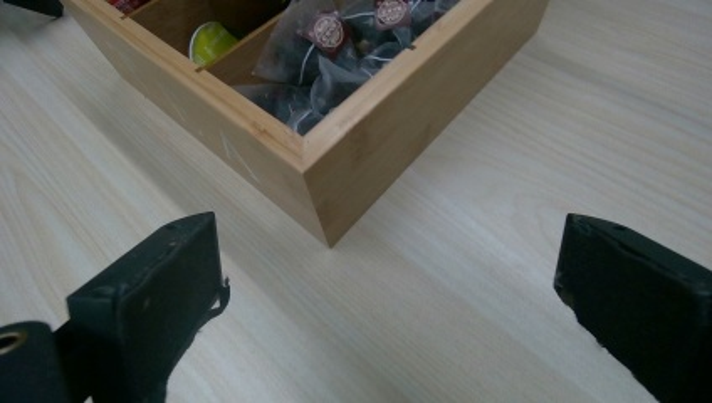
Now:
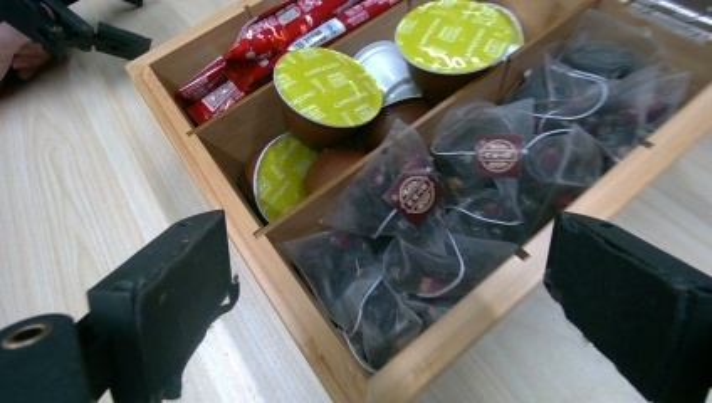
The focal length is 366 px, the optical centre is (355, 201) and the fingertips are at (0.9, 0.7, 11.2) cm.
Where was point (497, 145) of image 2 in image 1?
[390, 2]
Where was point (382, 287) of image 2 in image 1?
[312, 117]
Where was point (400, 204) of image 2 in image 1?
[316, 39]
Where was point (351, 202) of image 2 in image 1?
[276, 52]
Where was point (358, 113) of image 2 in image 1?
out of view
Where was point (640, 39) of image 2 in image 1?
out of view
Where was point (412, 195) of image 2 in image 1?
[325, 32]
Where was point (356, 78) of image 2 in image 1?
out of view
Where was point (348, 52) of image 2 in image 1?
out of view
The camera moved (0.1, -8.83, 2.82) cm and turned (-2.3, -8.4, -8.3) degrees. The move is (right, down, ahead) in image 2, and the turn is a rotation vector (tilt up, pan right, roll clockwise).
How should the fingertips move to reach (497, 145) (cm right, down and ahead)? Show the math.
Match in image 1: (390, 2)
Lens distortion: small
Corrected for the turn = (390, 2) rotated by (2.3, 8.4, 8.3) degrees = (478, -13)
Disparity in y = -13 - 145 = -158 px
Pixels from centre = -13 - 201 = -214 px
Depth = (focal length × move down - pixels from centre × move ahead) / disparity = (366 × (-8.83) - (-214) × 2.82) / (-158) = (-3231.78 - (-603.48)) / (-158) = -2628.3 / (-158) = 16.6 cm
Right of the camera = (x - centre x) × depth / focal length = (497 - 355) × 16.6 / 366 = 6.4 cm
Down from the camera = (y - centre y) × depth / focal length = (145 - 201) × 16.6 / 366 = -2.5 cm
Offset = (right, down, depth) - fingertips = (6.4, -2.5, 16.6) - (0.9, 0.7, 11.2) = (5.5, -3.2, 5.4) cm
Between the fingers? no
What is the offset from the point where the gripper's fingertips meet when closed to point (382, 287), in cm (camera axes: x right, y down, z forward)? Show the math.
Match in image 1: (312, 117)
Lens distortion: small
Corrected for the turn = (312, 117) rotated by (2.3, 8.4, 8.3) degrees = (379, 100)
Disparity in y = 100 - 287 = -187 px
Pixels from centre = 100 - 201 = -101 px
Depth = (focal length × move down - pixels from centre × move ahead) / disparity = (366 × (-8.83) - (-101) × 2.82) / (-187) = (-3231.78 - (-284.82)) / (-187) = -2946.96 / (-187) = 15.8 cm
Right of the camera = (x - centre x) × depth / focal length = (382 - 355) × 15.8 / 366 = 1.2 cm
Down from the camera = (y - centre y) × depth / focal length = (287 - 201) × 15.8 / 366 = 3.7 cm
Offset = (right, down, depth) - fingertips = (1.2, 3.7, 15.8) - (0.9, 0.7, 11.2) = (0.3, 3.0, 4.6) cm
Between the fingers? no
